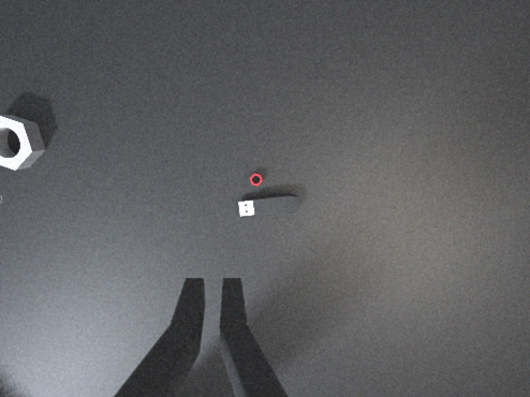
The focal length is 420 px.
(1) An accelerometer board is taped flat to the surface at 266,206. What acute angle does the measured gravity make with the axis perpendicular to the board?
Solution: 0°.
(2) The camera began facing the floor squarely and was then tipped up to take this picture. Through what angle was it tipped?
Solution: 11°.
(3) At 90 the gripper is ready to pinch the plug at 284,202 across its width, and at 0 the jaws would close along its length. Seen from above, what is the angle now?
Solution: 7°.
